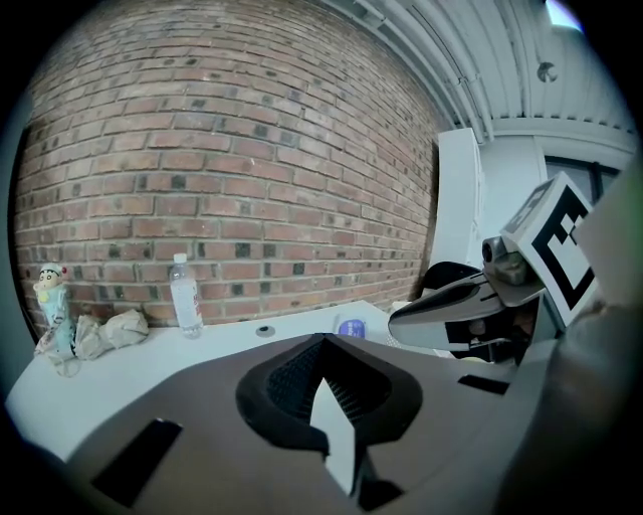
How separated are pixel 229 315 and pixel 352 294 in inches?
19.38

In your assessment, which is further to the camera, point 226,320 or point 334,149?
point 334,149

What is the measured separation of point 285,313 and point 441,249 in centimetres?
100.8

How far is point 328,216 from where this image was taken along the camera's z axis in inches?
20.34

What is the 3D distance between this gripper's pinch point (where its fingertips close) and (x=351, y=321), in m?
0.389

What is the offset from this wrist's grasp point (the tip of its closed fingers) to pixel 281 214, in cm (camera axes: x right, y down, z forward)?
(-12.5, -18.9, 32.5)

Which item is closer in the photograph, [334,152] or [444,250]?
[334,152]

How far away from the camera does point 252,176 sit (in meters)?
0.367

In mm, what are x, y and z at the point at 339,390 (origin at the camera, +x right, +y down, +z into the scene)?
(11, 82, 78)

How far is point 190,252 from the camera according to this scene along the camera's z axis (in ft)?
1.071

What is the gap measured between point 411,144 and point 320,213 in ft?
2.537

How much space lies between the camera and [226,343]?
330 millimetres

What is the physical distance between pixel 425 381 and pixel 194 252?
0.477 meters

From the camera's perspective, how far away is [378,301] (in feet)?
2.605

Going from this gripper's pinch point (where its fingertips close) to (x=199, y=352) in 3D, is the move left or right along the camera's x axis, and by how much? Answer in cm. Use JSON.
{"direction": "left", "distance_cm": 30.1}

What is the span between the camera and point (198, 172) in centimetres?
29.3

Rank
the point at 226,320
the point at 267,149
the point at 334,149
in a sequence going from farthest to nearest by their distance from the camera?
the point at 334,149 > the point at 226,320 > the point at 267,149

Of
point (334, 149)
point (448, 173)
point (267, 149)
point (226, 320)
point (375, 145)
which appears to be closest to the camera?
point (267, 149)

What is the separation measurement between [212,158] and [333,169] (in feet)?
1.233

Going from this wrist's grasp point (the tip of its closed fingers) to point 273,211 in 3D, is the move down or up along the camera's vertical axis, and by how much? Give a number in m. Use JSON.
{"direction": "up", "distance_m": 0.195}

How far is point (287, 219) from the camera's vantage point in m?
0.448

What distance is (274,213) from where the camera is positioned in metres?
0.423

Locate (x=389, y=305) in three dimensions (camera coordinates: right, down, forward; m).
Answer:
(0.420, 0.277, 0.872)

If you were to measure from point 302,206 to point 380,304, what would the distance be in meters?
0.671

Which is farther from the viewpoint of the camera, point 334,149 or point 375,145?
point 375,145

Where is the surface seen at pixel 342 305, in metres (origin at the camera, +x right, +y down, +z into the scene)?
(0.091, 0.194, 0.638)

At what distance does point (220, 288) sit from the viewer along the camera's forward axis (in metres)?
0.385
